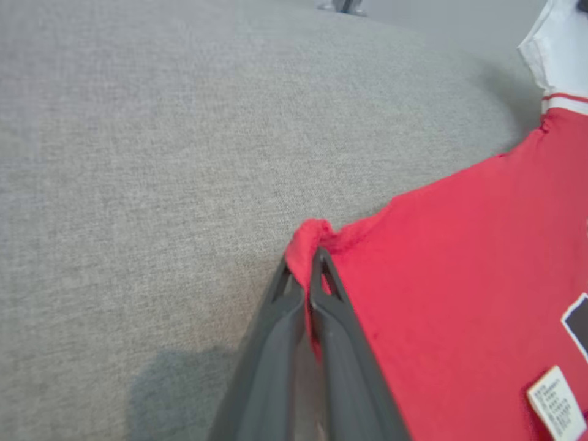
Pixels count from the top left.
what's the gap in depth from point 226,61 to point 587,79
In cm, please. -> approximately 4.1 centimetres
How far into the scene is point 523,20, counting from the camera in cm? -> approximately 69.0 centimetres
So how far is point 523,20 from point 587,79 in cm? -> approximately 66.4 centimetres
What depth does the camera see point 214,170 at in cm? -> approximately 14.8 centimetres
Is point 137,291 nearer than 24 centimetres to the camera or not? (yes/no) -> yes
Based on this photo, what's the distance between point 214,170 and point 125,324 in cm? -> approximately 7.7 centimetres
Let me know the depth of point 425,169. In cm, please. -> approximately 19.2 centimetres
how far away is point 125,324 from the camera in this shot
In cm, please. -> approximately 10.7 centimetres
